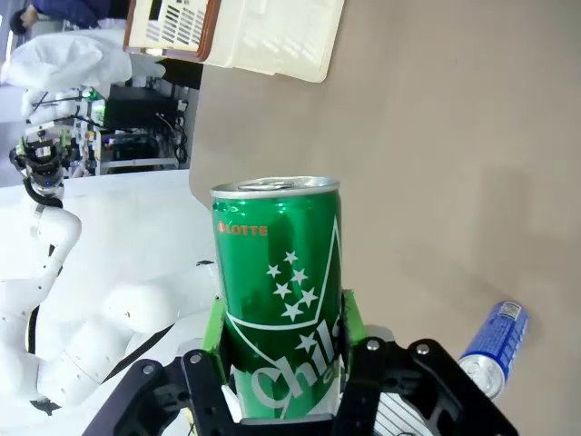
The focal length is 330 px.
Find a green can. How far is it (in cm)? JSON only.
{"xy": [277, 224], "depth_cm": 10.6}
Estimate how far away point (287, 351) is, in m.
0.116
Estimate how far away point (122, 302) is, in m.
0.588
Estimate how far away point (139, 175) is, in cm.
169.6
